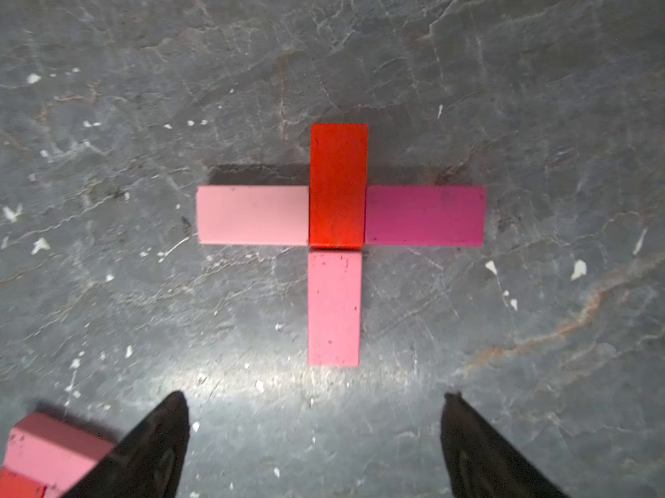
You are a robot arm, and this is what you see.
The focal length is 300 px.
gripper has to go left to reach the light pink block seen at (x=253, y=216)? Write 1 for yes and 0 for no.

1

remaining fingertip advance to the light pink block seen at (x=253, y=216), in centimeters? Tell me briefly.

Close to 8.4 centimetres.

How much should the end effector move right or left, up or down, and forward or back to get to the magenta block seen at (x=427, y=216), in centimeters? Reply in plain English.

5.4 centimetres to the right, 2.7 centimetres up and 8.0 centimetres forward to reach the magenta block seen at (x=427, y=216).

How far off are the gripper fingertips from the red block seen at (x=337, y=187), in centimeters? Tell me briefly.

Approximately 9.6 centimetres.

